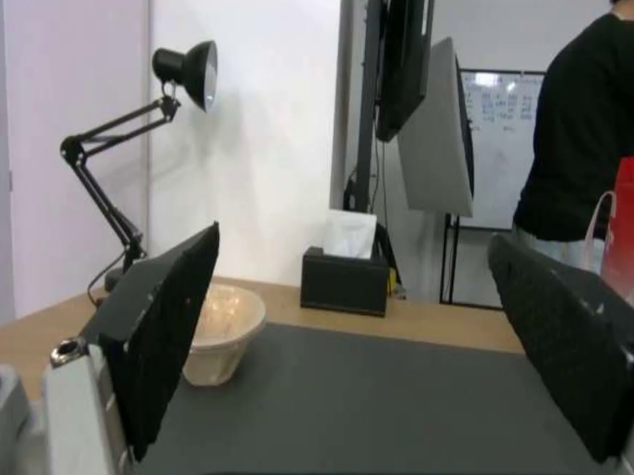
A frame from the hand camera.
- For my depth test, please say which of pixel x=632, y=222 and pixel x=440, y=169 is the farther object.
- pixel x=440, y=169
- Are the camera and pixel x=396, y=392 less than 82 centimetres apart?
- yep
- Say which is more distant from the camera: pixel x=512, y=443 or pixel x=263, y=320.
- pixel x=263, y=320
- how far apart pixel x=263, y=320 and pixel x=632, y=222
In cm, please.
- 50.7 centimetres
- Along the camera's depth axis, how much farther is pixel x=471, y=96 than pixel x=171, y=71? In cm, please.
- 179.4 centimetres
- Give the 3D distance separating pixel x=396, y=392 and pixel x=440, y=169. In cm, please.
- 159.3 centimetres
